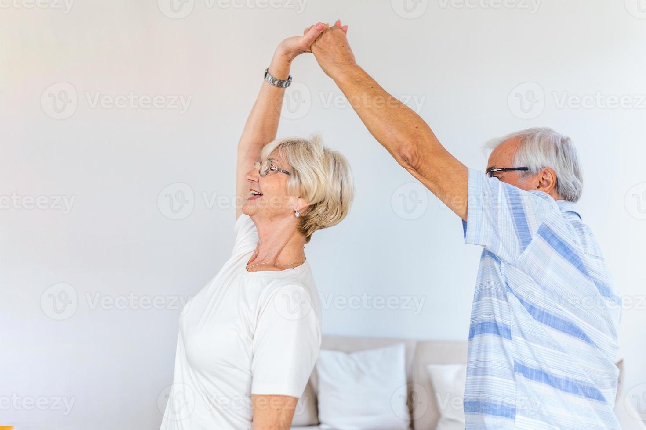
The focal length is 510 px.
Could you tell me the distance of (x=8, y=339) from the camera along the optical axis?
338 centimetres

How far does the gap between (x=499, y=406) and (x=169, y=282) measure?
2.57 m

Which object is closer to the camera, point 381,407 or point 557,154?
point 557,154

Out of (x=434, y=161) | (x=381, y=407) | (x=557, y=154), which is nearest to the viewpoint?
(x=434, y=161)

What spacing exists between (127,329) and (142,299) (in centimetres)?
21

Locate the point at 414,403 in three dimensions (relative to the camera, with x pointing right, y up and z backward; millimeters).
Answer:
(546, -1123, -3070)

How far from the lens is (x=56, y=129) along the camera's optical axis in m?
3.43

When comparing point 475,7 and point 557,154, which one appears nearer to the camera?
point 557,154

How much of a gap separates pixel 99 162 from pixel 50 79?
64 centimetres

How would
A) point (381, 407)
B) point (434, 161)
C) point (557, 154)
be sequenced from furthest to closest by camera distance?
point (381, 407) → point (557, 154) → point (434, 161)

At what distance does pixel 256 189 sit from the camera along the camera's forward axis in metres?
1.75

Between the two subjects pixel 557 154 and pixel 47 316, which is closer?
pixel 557 154

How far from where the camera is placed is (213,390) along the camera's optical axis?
144cm

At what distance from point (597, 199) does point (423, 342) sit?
1.41 meters

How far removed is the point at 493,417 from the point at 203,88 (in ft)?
9.17

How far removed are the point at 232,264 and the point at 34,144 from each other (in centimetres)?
247

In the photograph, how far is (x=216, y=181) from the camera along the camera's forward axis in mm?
3391

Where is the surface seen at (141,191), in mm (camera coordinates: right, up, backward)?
(-1206, 159, -3418)

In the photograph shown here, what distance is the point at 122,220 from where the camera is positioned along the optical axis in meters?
3.42

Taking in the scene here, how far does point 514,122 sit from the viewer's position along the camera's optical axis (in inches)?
129

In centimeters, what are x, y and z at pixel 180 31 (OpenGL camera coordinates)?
(-94, 122, -342)

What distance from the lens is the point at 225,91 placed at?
3414 millimetres

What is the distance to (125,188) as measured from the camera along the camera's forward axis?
11.2ft
